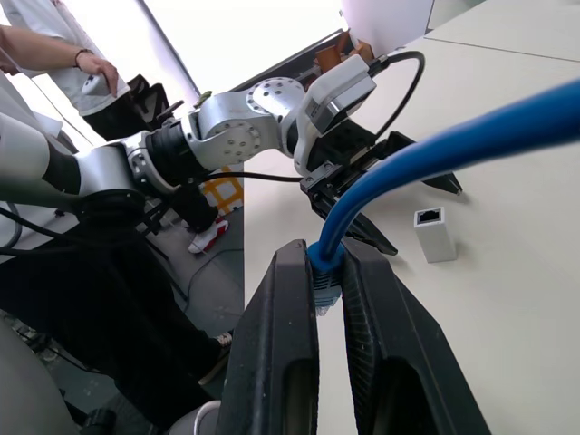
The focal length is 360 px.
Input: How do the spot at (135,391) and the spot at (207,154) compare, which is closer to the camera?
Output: the spot at (207,154)
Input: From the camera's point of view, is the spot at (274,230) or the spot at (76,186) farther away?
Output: the spot at (274,230)
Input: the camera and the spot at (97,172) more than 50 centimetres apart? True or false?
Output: false
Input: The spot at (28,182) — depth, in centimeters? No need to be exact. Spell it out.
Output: thirty centimetres
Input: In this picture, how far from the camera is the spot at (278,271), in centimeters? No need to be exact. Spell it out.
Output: eight centimetres
